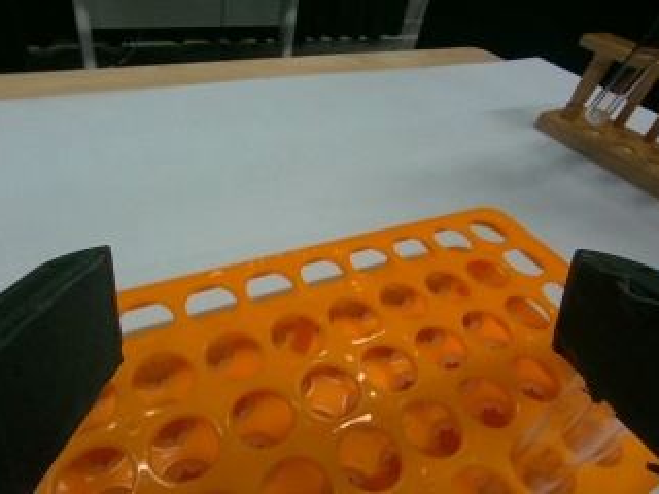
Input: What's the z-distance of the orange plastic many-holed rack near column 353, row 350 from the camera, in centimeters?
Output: 15.1 centimeters or so.
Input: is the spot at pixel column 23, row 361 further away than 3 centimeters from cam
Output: yes
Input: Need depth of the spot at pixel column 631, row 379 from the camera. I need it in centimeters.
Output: 7.4 centimeters or so.
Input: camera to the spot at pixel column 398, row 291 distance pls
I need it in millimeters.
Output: Maybe 179 millimeters.
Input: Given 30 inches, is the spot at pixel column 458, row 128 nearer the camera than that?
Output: yes
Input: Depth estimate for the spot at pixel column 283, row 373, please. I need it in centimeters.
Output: 14.0 centimeters, roughly.
